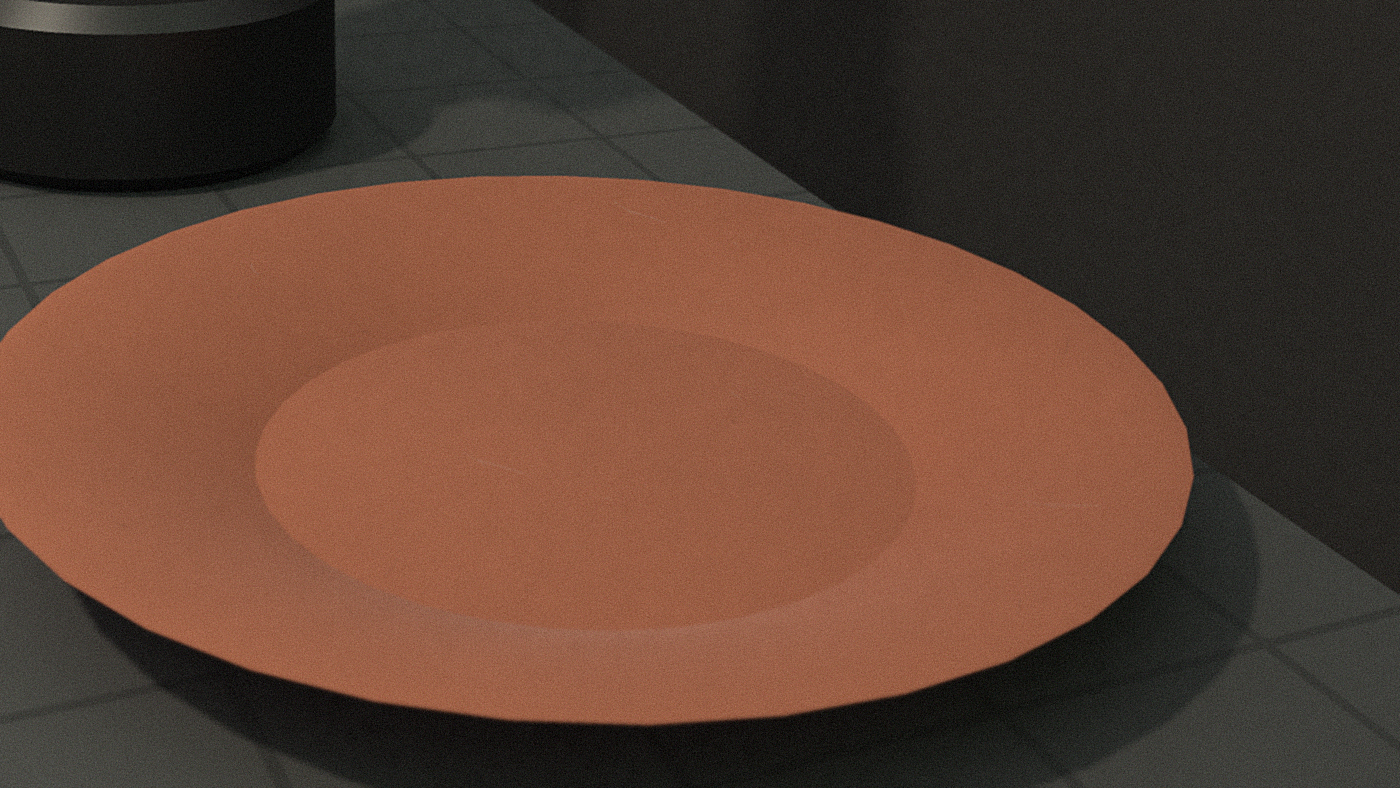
Q: What's the camera's distance to the surface at (170, 420)?
a. 0.278 m
b. 0.195 m
A: a
Q: How far does the camera sit from the surface at (471, 387)?
a. 0.528 m
b. 0.913 m
c. 0.176 m
d. 0.305 m
A: d
Q: how far away is the plate at (584, 449) from the camera in this shot
a. 0.582 m
b. 2.345 m
c. 0.290 m
d. 1.168 m
A: c
Q: Quick one: the surface at (1153, 61) nearer the lens than the surface at (554, 11)?
a. No
b. Yes
A: b
Q: Compute the depth of the surface at (681, 435) in camera coordinates.
a. 0.100 m
b. 0.143 m
c. 0.206 m
d. 0.296 m
A: d
Q: Of the two, the surface at (679, 783) and the surface at (1362, 418), which one is farther back?
a. the surface at (1362, 418)
b. the surface at (679, 783)
A: a
